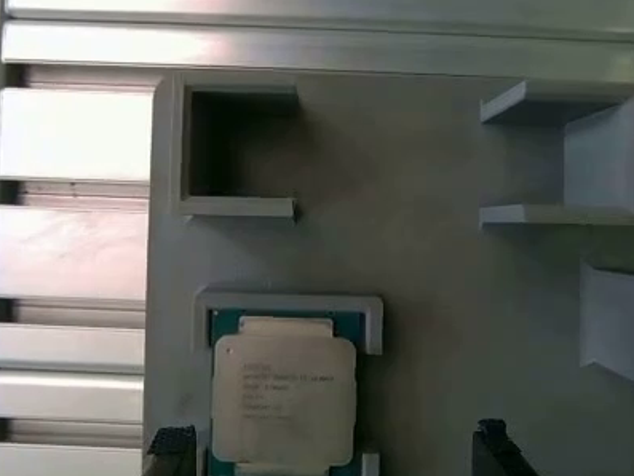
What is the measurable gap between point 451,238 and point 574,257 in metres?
0.041

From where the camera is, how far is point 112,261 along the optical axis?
0.700 ft

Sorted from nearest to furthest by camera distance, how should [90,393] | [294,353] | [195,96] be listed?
[195,96], [294,353], [90,393]

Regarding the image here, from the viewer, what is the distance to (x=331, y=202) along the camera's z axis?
208 mm

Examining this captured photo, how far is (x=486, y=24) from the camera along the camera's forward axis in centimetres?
21.4

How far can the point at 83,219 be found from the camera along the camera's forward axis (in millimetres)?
212

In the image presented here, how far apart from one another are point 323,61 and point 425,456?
13.5 centimetres

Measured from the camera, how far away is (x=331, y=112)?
0.207 metres

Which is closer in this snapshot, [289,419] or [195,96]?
[195,96]

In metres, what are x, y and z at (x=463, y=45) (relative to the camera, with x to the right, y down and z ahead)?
(0.050, -0.066, 0.214)

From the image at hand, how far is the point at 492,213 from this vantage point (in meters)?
0.195

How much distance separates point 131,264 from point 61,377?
0.149 feet

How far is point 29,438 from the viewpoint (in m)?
0.216

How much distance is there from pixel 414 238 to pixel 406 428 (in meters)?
0.062

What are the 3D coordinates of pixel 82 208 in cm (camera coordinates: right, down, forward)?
(-8.0, -1.0, 21.4)

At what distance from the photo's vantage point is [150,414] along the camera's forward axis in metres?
0.208

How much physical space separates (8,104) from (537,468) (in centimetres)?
21.4

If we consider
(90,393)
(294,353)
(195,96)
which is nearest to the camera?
(195,96)

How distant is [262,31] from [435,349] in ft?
0.396

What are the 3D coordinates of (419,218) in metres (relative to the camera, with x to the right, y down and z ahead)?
(0.033, -0.007, 0.209)

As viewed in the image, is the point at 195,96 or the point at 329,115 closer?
the point at 195,96

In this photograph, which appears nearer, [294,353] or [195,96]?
[195,96]

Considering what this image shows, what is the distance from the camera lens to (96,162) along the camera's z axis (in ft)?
0.695
